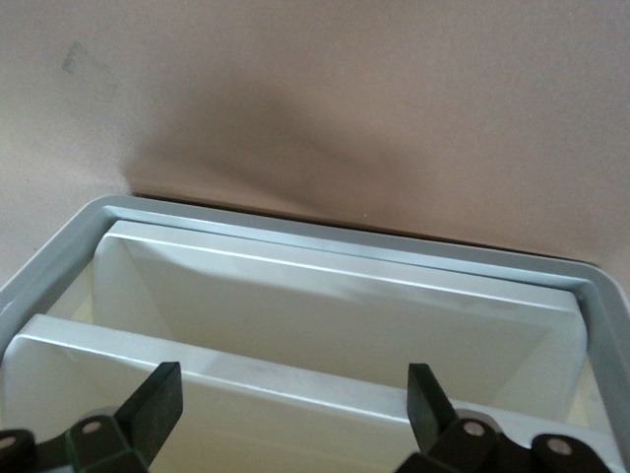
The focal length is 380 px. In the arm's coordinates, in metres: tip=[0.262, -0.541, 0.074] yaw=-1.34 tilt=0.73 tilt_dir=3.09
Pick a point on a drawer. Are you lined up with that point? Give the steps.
Drawer: pixel (335, 297)
Going straight down, the gripper lands at: (294, 385)
Gap right in the picture: about 0.006 m
Gap up in the picture: about -0.014 m (as if seen from straight overhead; perspective puts the point's pixel above the landing spot)
Picture right, in the arm's axes = (cos(yaw), sin(yaw)) = (cos(-1.34), sin(-1.34)) = (0.229, -0.973)
Picture up, in the arm's axes = (-sin(yaw), cos(yaw)) = (0.973, 0.229)
Move = gap right * picture right + gap up * picture up = 0.006 * (0.229, -0.973) + (-0.014) * (0.973, 0.229) = (-0.012, -0.009) m
New position = tip + move = (0.262, -0.541) + (-0.012, -0.009) = (0.250, -0.550) m
Length of the move = sqrt((-0.012)^2 + (-0.009)^2) = 0.015 m
Lined up (within 0.02 m)? 0.015 < 0.02, so yes
